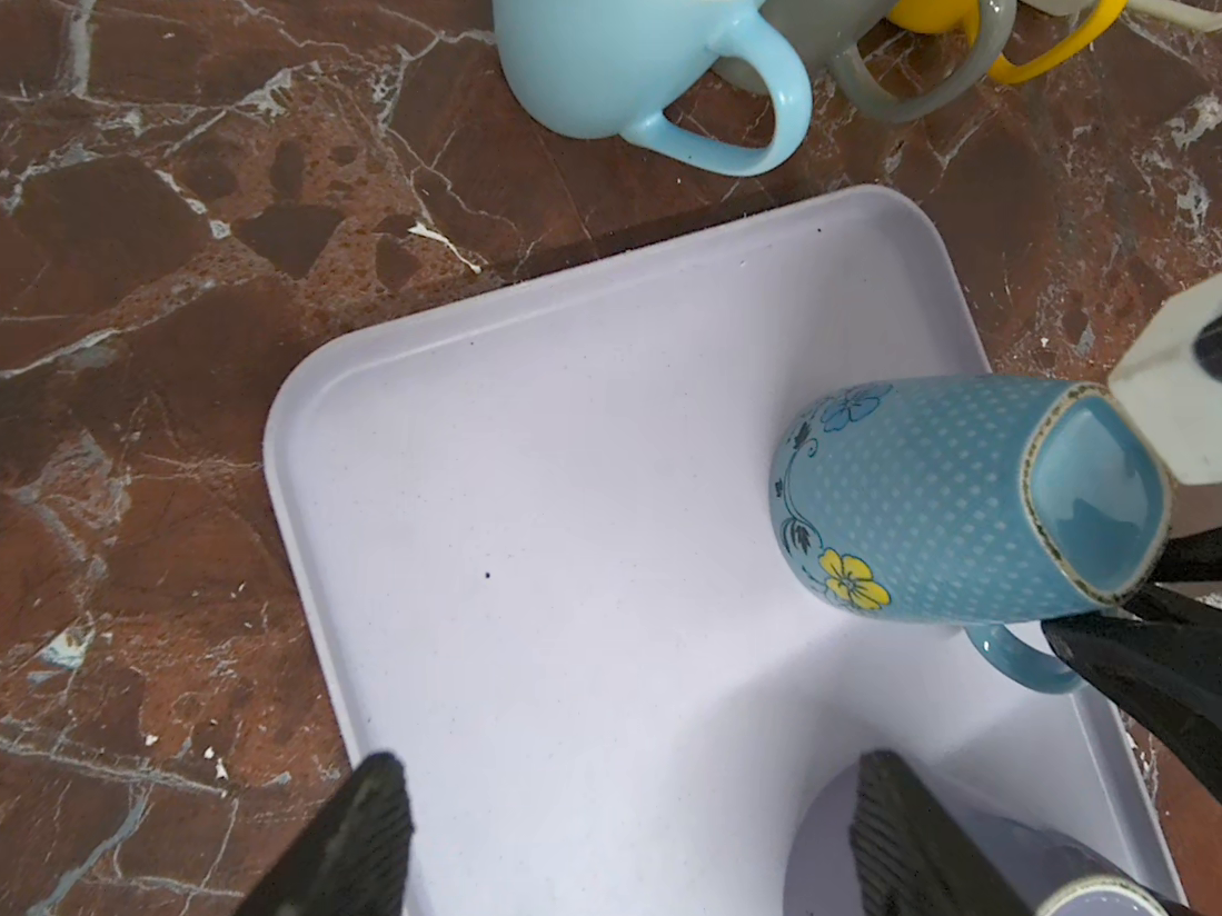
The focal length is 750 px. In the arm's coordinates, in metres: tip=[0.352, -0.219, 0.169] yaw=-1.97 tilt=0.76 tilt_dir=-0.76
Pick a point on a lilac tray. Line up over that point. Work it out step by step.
Lilac tray: at (550, 514)
Where the gripper would land: (467, 657)
Offset right in the picture: about 0.027 m
Offset up in the picture: about 0.043 m
Picture right, in the arm's axes = (cos(yaw), sin(yaw)) = (cos(-1.97), sin(-1.97)) = (-0.389, -0.921)
Picture up, in the arm's axes = (-sin(yaw), cos(yaw)) = (0.921, -0.389)
Move = offset right * picture right + offset up * picture up = 0.027 * (-0.389, -0.921) + 0.043 * (0.921, -0.389) = (0.029, -0.042) m
Target = tip + move = (0.352, -0.219) + (0.029, -0.042) = (0.381, -0.261) m
Length of the move = sqrt(0.029^2 + (-0.042)^2) = 0.051 m
Lined up to begin with (within 0.02 m)? 0.051 >= 0.02, so no
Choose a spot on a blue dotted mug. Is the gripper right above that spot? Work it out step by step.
Blue dotted mug: at (934, 500)
Where the gripper would land: (467, 657)
Offset right in the picture: about 0.120 m
Offset up in the picture: about 0.043 m
Picture right, in the arm's axes = (cos(yaw), sin(yaw)) = (cos(-1.97), sin(-1.97)) = (-0.389, -0.921)
Picture up, in the arm's axes = (-sin(yaw), cos(yaw)) = (0.921, -0.389)
Move = offset right * picture right + offset up * picture up = 0.120 * (-0.389, -0.921) + 0.043 * (0.921, -0.389) = (-0.007, -0.127) m
Target = tip + move = (0.352, -0.219) + (-0.007, -0.127) = (0.345, -0.346) m
Length of the move = sqrt((-0.007)^2 + (-0.127)^2) = 0.127 m
Lined up (within 0.02 m)? 0.127 >= 0.02, so no
